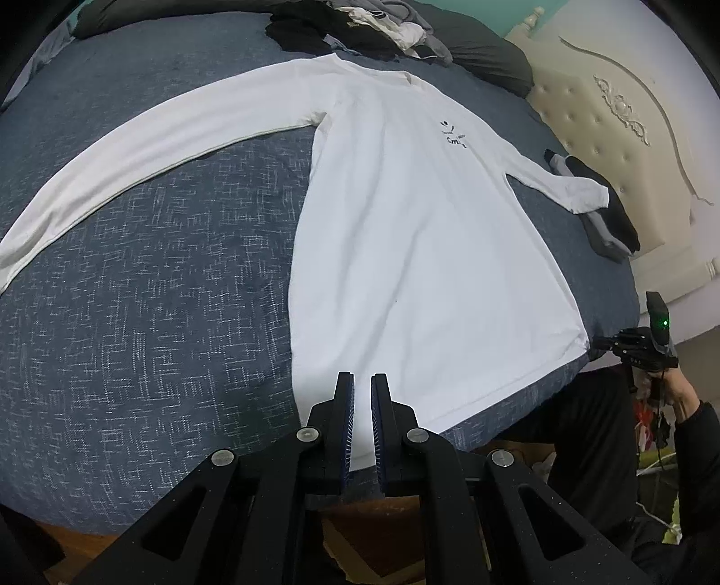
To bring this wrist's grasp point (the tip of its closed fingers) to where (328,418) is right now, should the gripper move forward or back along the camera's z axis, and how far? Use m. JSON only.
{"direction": "back", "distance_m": 0.039}

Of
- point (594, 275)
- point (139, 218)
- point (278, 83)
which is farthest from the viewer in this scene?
point (594, 275)

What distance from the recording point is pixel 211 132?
22.4cm

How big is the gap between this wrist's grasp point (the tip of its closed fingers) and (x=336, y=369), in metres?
0.09

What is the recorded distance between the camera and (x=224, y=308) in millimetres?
200

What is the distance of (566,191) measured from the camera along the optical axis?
1.960ft

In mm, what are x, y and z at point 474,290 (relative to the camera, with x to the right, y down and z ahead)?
(136, -16, 312)

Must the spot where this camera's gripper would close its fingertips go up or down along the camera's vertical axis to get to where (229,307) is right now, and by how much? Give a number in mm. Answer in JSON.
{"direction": "up", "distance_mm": 32}

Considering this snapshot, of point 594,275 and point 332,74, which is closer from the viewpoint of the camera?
point 332,74

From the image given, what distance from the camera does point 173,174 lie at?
0.662 feet

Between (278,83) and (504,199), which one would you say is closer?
(278,83)

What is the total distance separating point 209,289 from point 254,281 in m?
0.04

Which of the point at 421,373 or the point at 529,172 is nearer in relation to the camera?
the point at 421,373

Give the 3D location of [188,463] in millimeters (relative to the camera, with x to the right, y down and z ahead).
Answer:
(-123, 115, 148)

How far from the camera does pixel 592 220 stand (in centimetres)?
57.0

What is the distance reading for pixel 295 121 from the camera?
284 millimetres

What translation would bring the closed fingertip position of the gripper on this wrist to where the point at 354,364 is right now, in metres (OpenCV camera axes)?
(-0.005, 0.015, 0.095)

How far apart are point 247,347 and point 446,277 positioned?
217 mm

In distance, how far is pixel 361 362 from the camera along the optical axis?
9.01 inches

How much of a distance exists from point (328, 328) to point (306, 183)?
152 mm

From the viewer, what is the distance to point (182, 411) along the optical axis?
16.0 cm

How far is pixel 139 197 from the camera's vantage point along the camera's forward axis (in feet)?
0.60

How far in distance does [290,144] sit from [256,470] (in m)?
0.32

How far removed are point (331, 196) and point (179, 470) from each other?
11.07 inches

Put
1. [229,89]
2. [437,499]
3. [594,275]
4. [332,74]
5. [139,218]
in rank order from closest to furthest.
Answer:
[437,499] → [139,218] → [229,89] → [332,74] → [594,275]

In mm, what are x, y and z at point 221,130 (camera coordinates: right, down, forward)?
(-150, -187, 231)

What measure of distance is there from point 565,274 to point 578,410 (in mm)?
267
